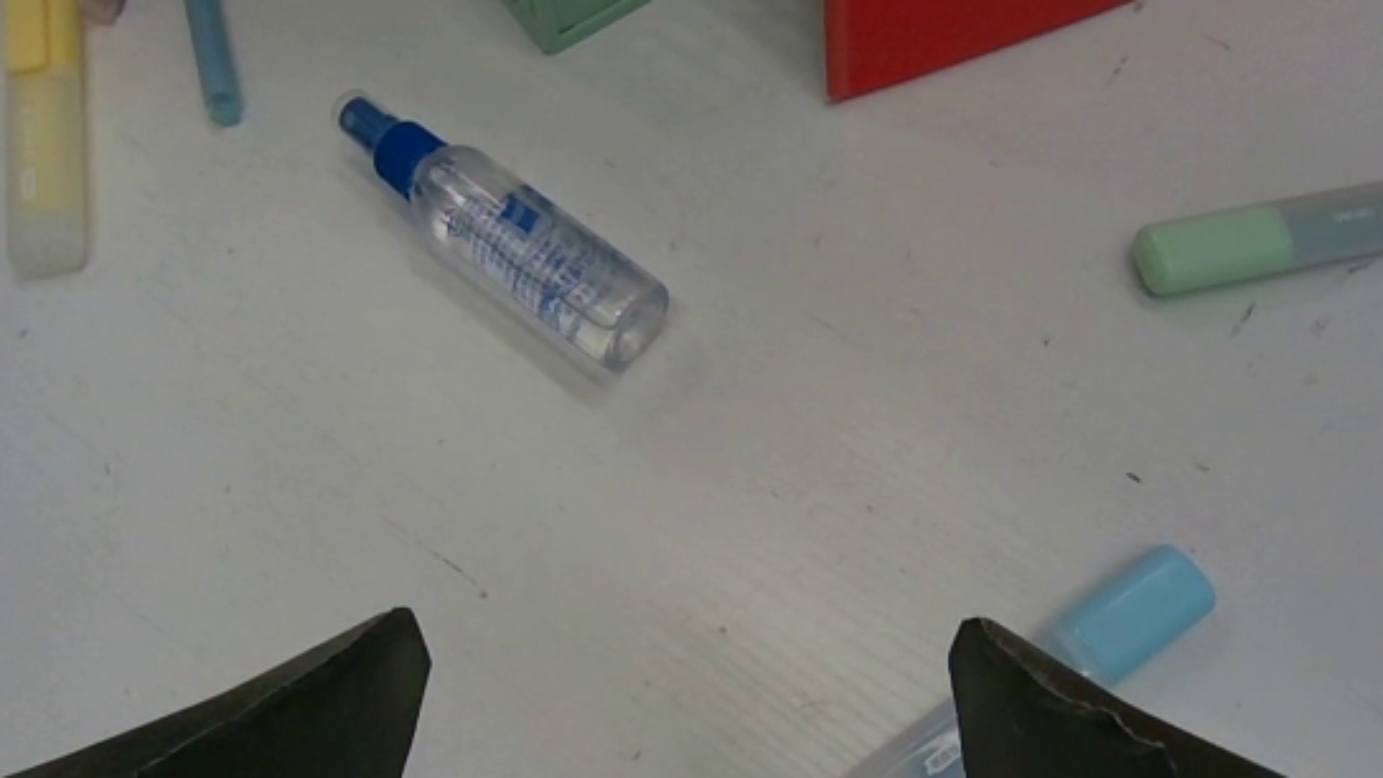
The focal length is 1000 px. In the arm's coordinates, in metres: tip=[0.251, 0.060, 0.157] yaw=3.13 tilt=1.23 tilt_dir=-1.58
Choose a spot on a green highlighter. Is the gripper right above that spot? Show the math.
Green highlighter: at (1308, 232)
Spot straight below the gripper: (708, 753)
Gap right in the picture ≈ 0.188 m
Gap up in the picture ≈ 0.160 m
Picture right, in the arm's axes = (cos(yaw), sin(yaw)) = (cos(3.13), sin(3.13)) = (-1.000, 0.012)
Picture up, in the arm's axes = (-sin(yaw), cos(yaw)) = (-0.012, -1.000)
Move = gap right × picture right + gap up × picture up = 0.188 × (-1.000, 0.012) + 0.160 × (-0.012, -1.000) = (-0.190, -0.158) m
New position = tip + move = (0.251, 0.060) + (-0.190, -0.158) = (0.061, -0.098) m
Length of the move = √((-0.190)² + (-0.158)²) = 0.247 m
Lined up (within 0.02 m)? 0.247 ≥ 0.02, so no
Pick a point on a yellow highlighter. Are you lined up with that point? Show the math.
Yellow highlighter: at (47, 120)
Spot straight below the gripper: (708, 753)
Gap right in the picture ≈ -0.230 m
Gap up in the picture ≈ 0.208 m
Picture right, in the arm's axes = (cos(yaw), sin(yaw)) = (cos(3.13), sin(3.13)) = (-1.000, 0.012)
Picture up, in the arm's axes = (-sin(yaw), cos(yaw)) = (-0.012, -1.000)
Move = gap right × picture right + gap up × picture up = -0.230 × (-1.000, 0.012) + 0.208 × (-0.012, -1.000) = (0.228, -0.211) m
New position = tip + move = (0.251, 0.060) + (0.228, -0.211) = (0.479, -0.151) m
Length of the move = √(0.228² + (-0.211)²) = 0.311 m
Lined up (within 0.02 m)? 0.311 ≥ 0.02, so no
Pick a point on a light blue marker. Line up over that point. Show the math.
Light blue marker: at (1135, 614)
Spot straight below the gripper: (708, 753)
Gap right in the picture ≈ 0.119 m
Gap up in the picture ≈ 0.037 m
Picture right, in the arm's axes = (cos(yaw), sin(yaw)) = (cos(3.13), sin(3.13)) = (-1.000, 0.012)
Picture up, in the arm's axes = (-sin(yaw), cos(yaw)) = (-0.012, -1.000)
Move = gap right × picture right + gap up × picture up = 0.119 × (-1.000, 0.012) + 0.037 × (-0.012, -1.000) = (-0.119, -0.036) m
New position = tip + move = (0.251, 0.060) + (-0.119, -0.036) = (0.132, 0.024) m
Length of the move = √((-0.119)² + (-0.036)²) = 0.124 m
Lined up before the move (within 0.02 m)? 0.124 ≥ 0.02, so no
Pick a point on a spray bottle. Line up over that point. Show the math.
Spray bottle: at (512, 235)
Spot straight below the gripper: (708, 753)
Gap right in the picture ≈ -0.062 m
Gap up in the picture ≈ 0.151 m
Picture right, in the arm's axes = (cos(yaw), sin(yaw)) = (cos(3.13), sin(3.13)) = (-1.000, 0.012)
Picture up, in the arm's axes = (-sin(yaw), cos(yaw)) = (-0.012, -1.000)
Move = gap right × picture right + gap up × picture up = -0.062 × (-1.000, 0.012) + 0.151 × (-0.012, -1.000) = (0.060, -0.152) m
New position = tip + move = (0.251, 0.060) + (0.060, -0.152) = (0.311, -0.092) m
Length of the move = √(0.060² + (-0.152)²) = 0.163 m
Lined up before the move (within 0.02 m)? 0.163 ≥ 0.02, so no
